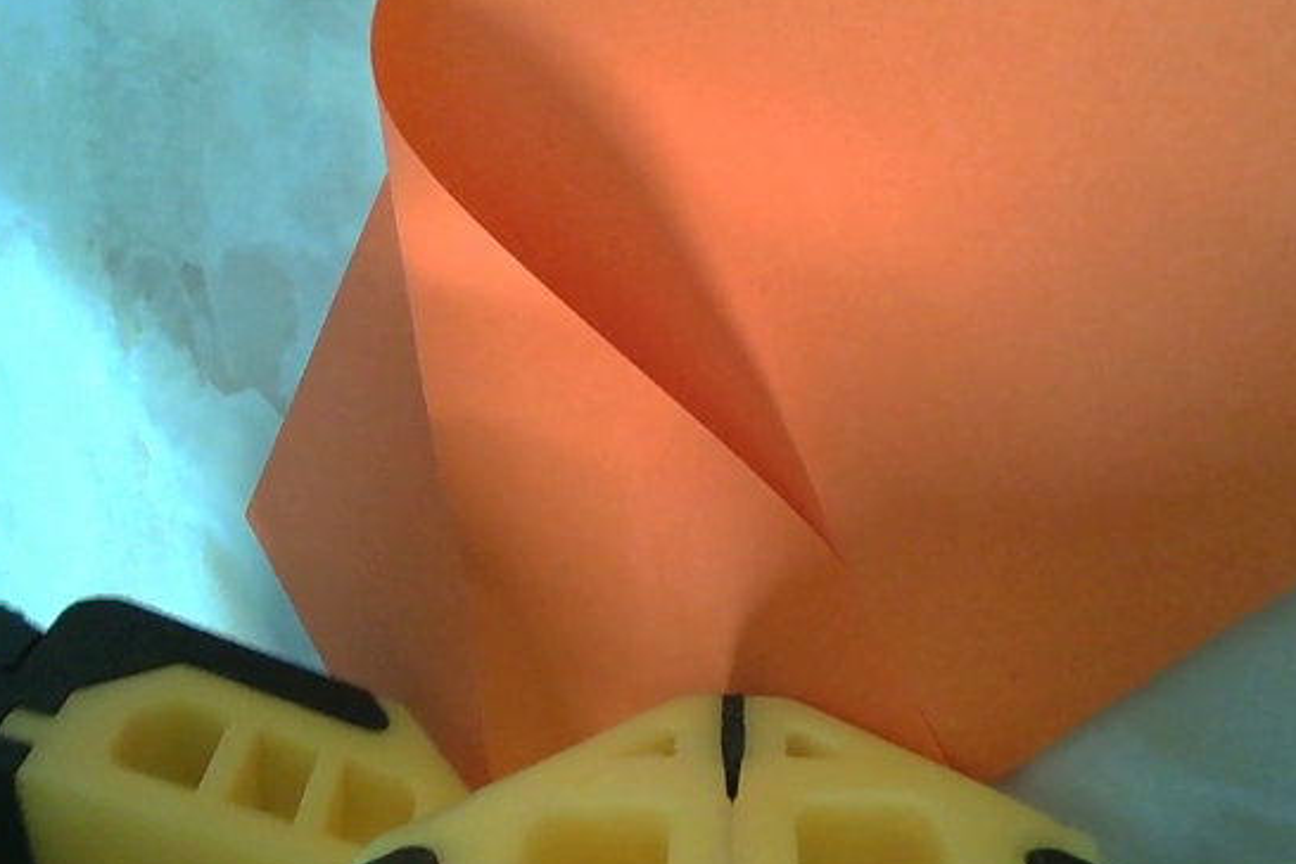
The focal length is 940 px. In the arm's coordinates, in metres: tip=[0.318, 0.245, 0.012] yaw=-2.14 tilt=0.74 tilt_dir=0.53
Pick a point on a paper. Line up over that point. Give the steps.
Paper: pixel (993, 243)
Going straight down, the gripper lands at: (745, 742)
Error right in the image ≈ 0.024 m
Error up in the image ≈ 0.049 m
Image right, in the arm's axes = (cos(yaw), sin(yaw)) = (cos(-2.14), sin(-2.14)) = (-0.539, -0.842)
Image up, in the arm's axes = (-sin(yaw), cos(yaw)) = (0.842, -0.539)
Move = error right · image right + error up · image up = 0.024 · (-0.539, -0.842) + 0.049 · (0.842, -0.539) = (0.028, -0.047) m
Target = tip + move = (0.318, 0.245) + (0.028, -0.047) = (0.346, 0.198) m
Distance to move = √(0.028² + (-0.047)²) = 0.055 m
Lined up already (within 0.02 m)? 0.055 ≥ 0.02, so no
